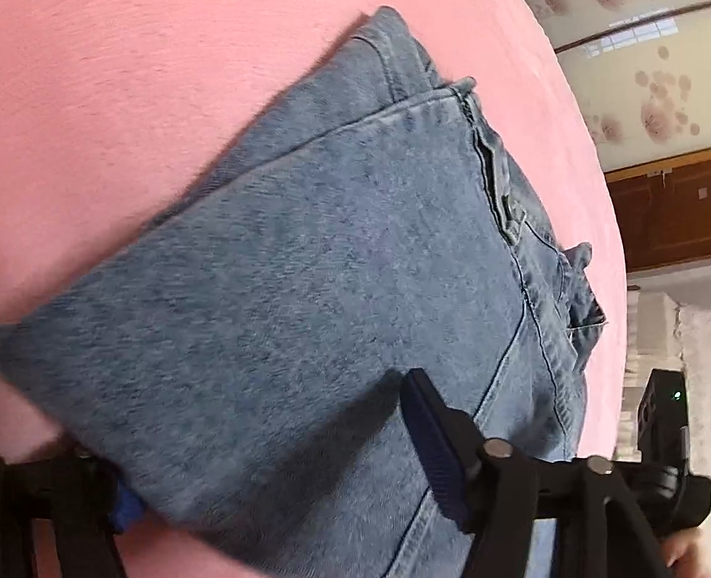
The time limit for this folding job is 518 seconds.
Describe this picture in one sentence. A folded blue denim garment lies on a pink surface, with black gripper parts reaching in at the bottom of the view.
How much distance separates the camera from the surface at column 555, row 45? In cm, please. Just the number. 152.5
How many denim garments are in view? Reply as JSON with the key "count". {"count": 1}
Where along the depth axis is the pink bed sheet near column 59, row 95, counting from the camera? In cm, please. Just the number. 6.1
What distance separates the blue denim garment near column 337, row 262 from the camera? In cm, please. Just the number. 11.1
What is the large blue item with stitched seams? It is a folded denim garment.
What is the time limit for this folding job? The time limit is 518 seconds.
